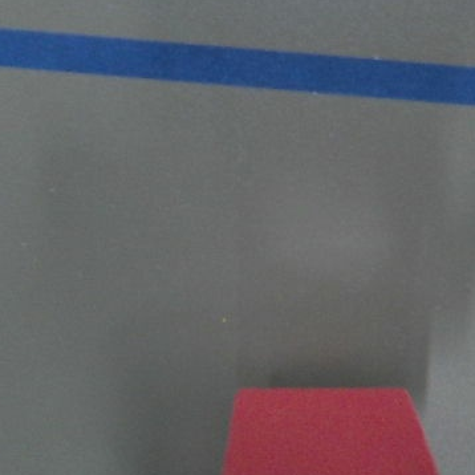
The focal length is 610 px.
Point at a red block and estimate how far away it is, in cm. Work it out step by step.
Location: (316, 457)
Endpoints: (226, 456), (430, 456)
Apparent span = 430 − 226 = 204 px
True span ≈ 4.6 cm
Distance from the camera = focal length × true span / apparent span = 610 × 4.6 / 204 = 13.8 cm
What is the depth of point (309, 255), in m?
0.178
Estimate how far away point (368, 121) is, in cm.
16.9
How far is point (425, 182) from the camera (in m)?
0.173
